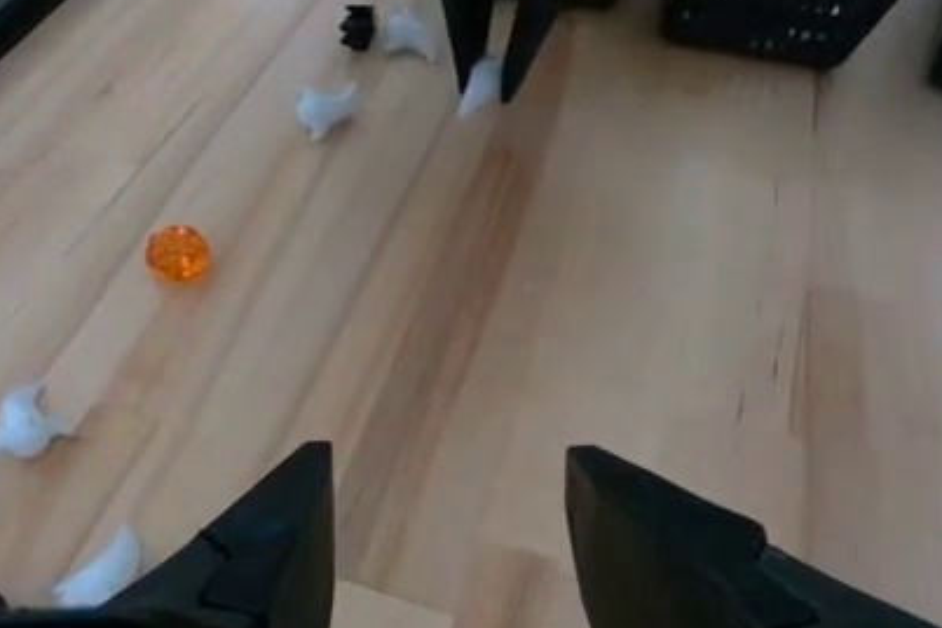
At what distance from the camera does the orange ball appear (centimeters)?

28.8 cm.

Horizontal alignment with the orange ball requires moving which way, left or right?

Left.

